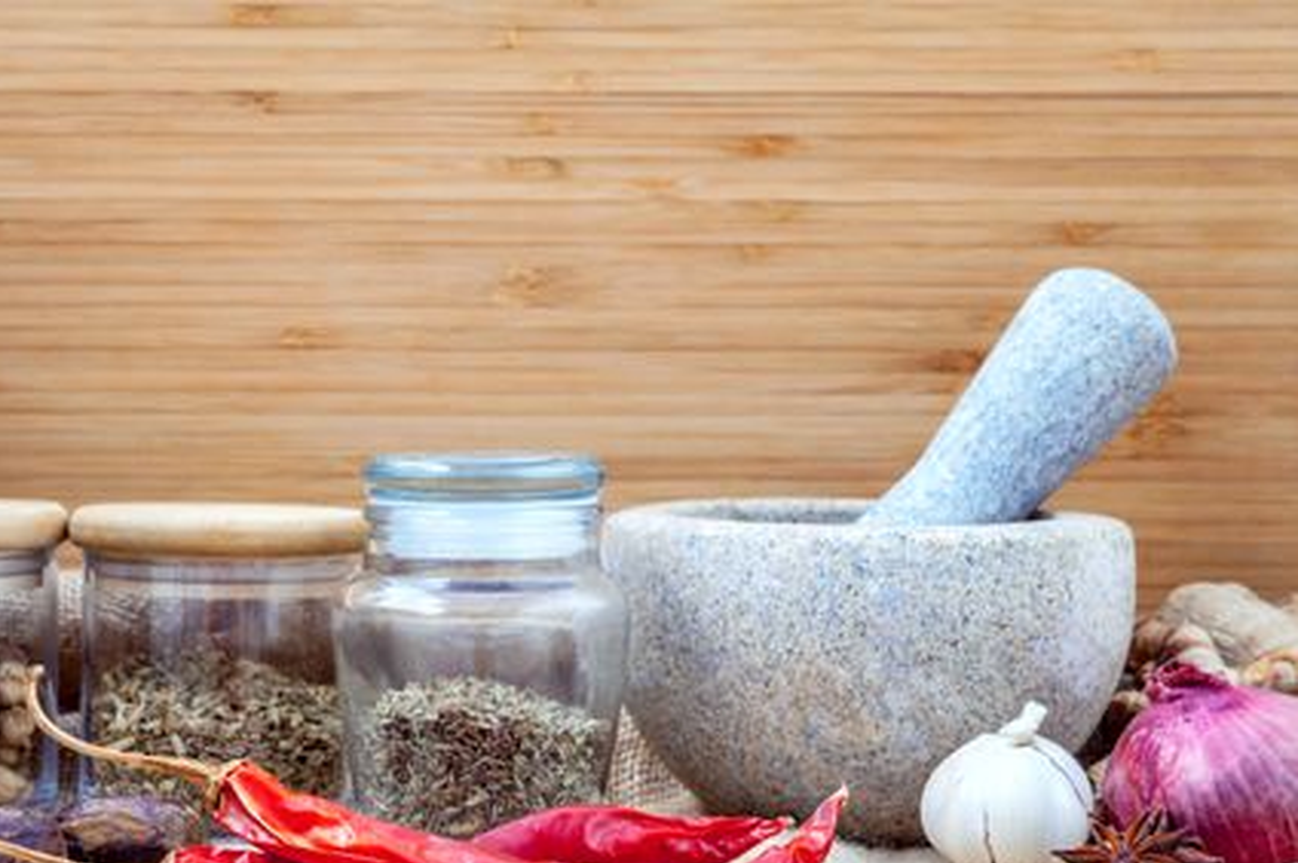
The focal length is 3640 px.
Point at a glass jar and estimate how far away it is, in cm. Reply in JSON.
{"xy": [482, 641], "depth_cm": 95.0}
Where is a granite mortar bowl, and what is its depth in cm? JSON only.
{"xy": [855, 647], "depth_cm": 95.2}
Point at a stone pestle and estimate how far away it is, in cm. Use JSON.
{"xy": [1039, 405], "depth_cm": 97.8}
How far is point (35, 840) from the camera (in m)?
0.887
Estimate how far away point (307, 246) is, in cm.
117.3
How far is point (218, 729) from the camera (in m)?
0.970
